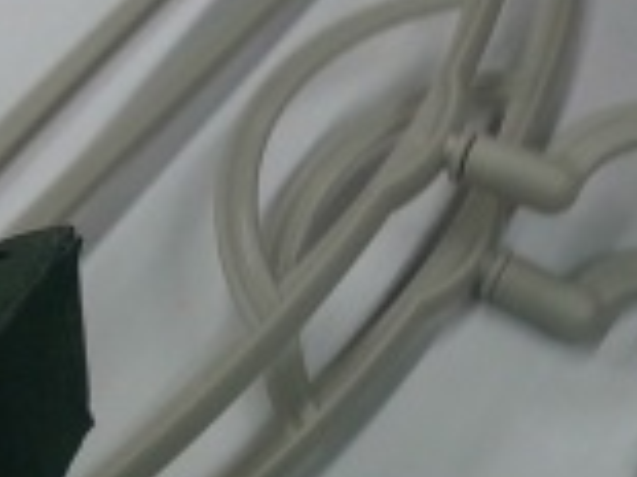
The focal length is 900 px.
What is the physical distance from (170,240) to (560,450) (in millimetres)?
113

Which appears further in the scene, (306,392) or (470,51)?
(470,51)

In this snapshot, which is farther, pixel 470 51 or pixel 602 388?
pixel 470 51

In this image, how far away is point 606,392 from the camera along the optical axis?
0.211m

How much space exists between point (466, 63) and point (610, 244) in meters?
0.061

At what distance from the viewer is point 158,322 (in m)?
0.227

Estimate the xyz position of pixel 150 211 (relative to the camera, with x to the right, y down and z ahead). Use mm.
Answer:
(-47, -8, 247)

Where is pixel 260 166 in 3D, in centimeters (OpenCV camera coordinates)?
(-1.6, -2.0, 25.0)

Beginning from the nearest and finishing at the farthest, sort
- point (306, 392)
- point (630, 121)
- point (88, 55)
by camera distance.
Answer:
point (306, 392) < point (630, 121) < point (88, 55)

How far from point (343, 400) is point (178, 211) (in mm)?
74

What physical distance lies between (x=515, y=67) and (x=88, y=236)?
134mm

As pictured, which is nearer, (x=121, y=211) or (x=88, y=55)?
(x=121, y=211)

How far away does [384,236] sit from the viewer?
23.9 centimetres

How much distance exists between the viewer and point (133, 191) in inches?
9.88

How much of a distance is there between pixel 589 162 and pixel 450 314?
0.168 feet

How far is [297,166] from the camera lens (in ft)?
0.834

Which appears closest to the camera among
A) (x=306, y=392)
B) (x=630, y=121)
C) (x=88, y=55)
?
(x=306, y=392)

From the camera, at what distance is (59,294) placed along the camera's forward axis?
93 mm

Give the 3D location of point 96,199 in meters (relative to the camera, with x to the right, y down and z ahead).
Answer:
(-0.062, -0.011, 0.250)

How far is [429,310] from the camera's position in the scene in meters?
0.217

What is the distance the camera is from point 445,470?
20.2 cm

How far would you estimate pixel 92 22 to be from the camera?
0.955 feet

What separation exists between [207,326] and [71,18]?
128mm
